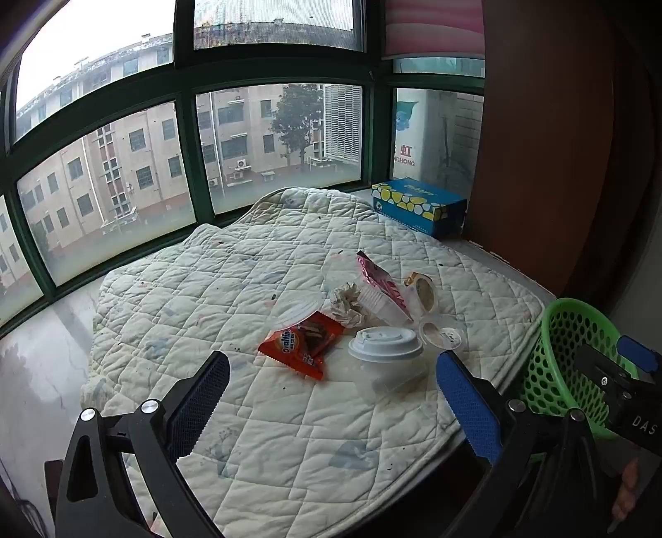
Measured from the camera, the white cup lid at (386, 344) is 27.3 centimeters away.
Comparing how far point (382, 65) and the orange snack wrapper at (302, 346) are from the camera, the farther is point (382, 65).
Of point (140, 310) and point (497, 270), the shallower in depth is point (140, 310).
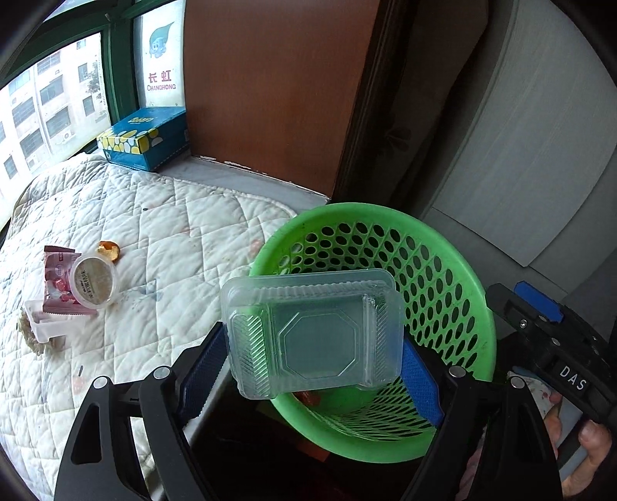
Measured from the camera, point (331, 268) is 33.9 centimeters away.
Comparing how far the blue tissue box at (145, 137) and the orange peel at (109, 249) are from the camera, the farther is the blue tissue box.
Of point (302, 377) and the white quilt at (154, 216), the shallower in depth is point (302, 377).
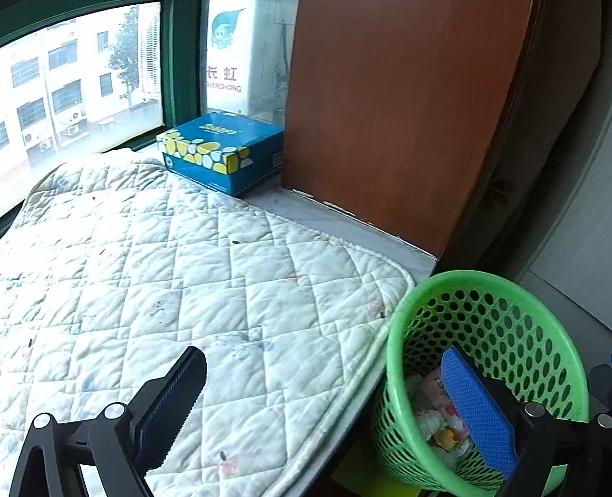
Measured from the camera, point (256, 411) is 23.9 centimeters away.
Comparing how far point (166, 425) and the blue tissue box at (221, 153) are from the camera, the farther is the blue tissue box at (221, 153).
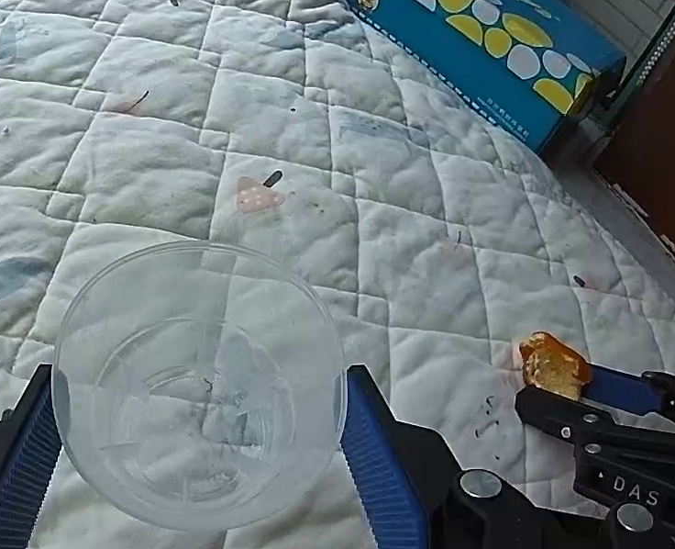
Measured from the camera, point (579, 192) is 43.4 centimeters away.
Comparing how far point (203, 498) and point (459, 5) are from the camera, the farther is point (459, 5).
